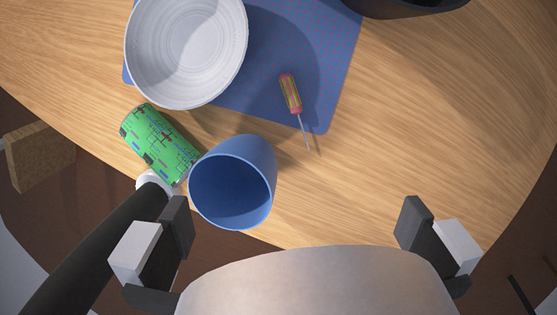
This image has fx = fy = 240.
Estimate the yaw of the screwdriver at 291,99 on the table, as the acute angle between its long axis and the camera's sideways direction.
71 degrees.
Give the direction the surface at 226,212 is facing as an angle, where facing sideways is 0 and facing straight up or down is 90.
2 degrees.
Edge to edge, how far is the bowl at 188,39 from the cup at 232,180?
5.0 centimeters.
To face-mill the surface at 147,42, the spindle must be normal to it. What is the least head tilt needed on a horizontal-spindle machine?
47 degrees.
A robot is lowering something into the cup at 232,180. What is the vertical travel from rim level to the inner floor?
10.4 centimeters.
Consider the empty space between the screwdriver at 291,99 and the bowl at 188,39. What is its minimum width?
5.1 centimeters.
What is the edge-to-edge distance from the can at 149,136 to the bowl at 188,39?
2.1 centimeters.
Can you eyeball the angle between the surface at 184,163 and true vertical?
40 degrees.
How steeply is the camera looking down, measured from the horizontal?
67 degrees.
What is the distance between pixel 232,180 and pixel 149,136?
13.0 centimeters.
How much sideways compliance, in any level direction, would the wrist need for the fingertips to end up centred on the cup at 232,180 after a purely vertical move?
9.4 centimeters.
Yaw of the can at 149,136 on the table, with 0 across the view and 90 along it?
44 degrees.
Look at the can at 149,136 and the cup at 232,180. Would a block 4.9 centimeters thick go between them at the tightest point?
Nope.
